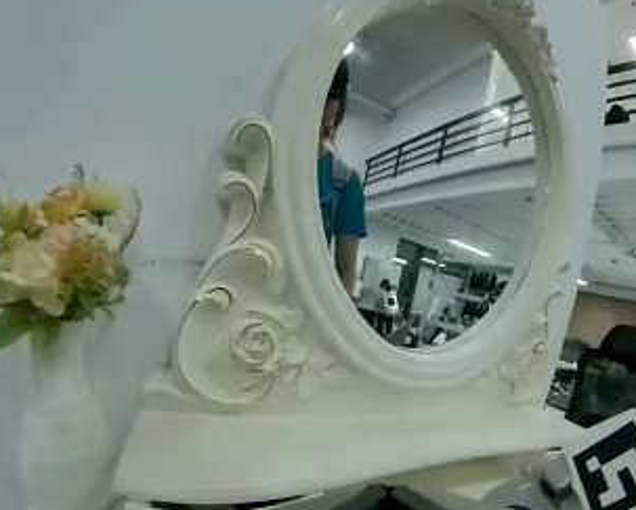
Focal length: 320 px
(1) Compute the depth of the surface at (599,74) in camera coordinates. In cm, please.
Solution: 61.7 centimetres.
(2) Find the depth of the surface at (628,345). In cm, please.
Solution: 88.4 centimetres.
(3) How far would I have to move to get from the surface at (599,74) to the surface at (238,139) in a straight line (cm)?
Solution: 91.5 centimetres.
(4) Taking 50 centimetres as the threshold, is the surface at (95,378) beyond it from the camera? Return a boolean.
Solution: False
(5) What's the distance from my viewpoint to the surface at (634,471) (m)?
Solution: 0.094 metres.
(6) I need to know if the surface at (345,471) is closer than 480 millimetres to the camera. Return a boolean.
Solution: True
